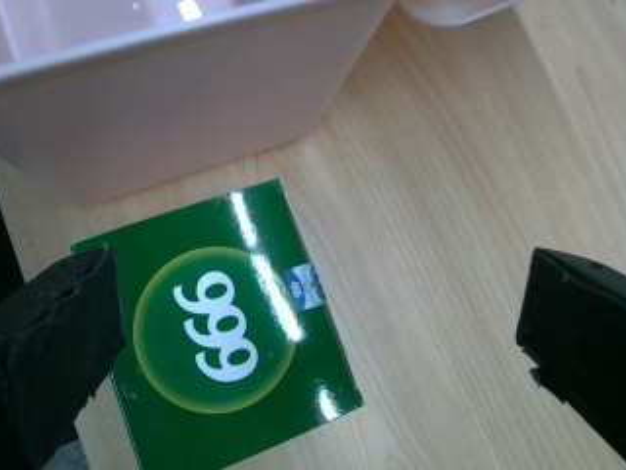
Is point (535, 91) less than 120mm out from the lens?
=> No.
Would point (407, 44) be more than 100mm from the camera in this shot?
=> Yes.
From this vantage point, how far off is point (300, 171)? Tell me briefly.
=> Along the camera's viewing axis, point (300, 171) is 245mm out.
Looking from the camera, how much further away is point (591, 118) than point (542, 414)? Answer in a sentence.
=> From the viewpoint, point (591, 118) is farther than point (542, 414) by approximately 47mm.
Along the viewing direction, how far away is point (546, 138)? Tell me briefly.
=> The camera is separated from point (546, 138) by 286mm.
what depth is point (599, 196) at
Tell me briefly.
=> The camera's distance to point (599, 196) comes out to 287mm.
